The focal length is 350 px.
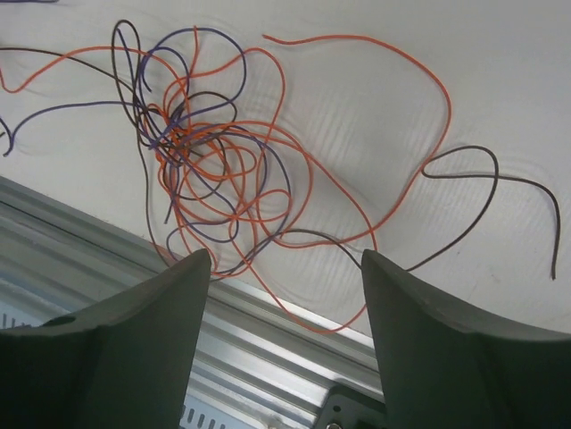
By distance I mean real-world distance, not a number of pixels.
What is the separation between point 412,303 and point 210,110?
0.743ft

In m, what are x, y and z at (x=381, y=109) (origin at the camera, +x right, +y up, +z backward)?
(0.064, 0.071, -0.245)

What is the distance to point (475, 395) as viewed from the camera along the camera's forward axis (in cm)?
6.1

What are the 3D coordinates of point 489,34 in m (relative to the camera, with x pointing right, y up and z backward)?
(0.126, 0.112, -0.222)

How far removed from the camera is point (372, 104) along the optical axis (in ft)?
0.805

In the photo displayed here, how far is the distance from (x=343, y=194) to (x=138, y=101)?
177 mm

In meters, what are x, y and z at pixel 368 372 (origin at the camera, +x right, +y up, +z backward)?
(0.065, -0.131, -0.284)

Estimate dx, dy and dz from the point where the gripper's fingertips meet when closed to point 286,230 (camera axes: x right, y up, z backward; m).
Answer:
(0.000, 0.004, -0.128)

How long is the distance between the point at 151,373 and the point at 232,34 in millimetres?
239

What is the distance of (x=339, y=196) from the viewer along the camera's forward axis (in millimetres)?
264

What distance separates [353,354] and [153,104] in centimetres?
25.7

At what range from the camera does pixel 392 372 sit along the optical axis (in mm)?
104

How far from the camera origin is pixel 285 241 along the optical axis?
0.280 meters

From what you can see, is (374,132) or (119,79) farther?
(119,79)

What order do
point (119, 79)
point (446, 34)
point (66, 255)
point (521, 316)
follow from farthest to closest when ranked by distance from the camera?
point (66, 255) > point (119, 79) > point (521, 316) > point (446, 34)

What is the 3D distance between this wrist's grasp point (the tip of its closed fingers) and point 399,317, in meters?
0.062

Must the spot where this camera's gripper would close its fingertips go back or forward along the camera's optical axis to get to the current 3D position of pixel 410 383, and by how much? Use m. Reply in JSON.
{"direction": "back", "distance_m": 0.061}

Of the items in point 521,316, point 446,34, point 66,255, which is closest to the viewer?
point 446,34

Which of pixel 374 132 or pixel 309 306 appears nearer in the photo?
pixel 374 132

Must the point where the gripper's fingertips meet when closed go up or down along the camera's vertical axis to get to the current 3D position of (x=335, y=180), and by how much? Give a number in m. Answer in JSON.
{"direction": "up", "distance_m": 0.041}

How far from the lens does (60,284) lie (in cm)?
33.2

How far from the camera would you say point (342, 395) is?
0.920 feet

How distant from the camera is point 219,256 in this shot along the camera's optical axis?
0.294m

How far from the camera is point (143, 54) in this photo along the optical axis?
0.271 meters

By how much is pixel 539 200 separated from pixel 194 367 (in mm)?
308

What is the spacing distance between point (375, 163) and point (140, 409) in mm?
215

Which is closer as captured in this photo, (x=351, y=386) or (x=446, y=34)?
(x=446, y=34)
